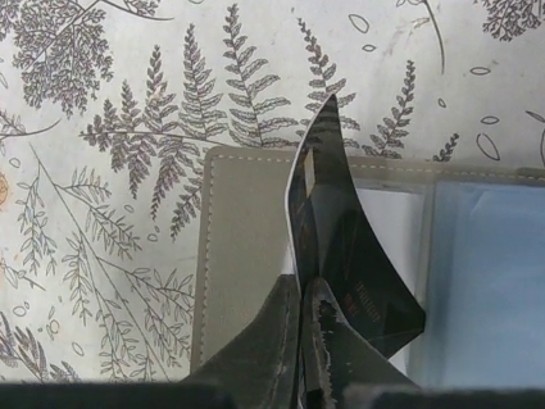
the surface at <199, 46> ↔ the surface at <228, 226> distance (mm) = 69
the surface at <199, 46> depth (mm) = 215
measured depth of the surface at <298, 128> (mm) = 197
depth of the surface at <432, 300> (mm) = 165
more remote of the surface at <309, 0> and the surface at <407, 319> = surface at <309, 0>
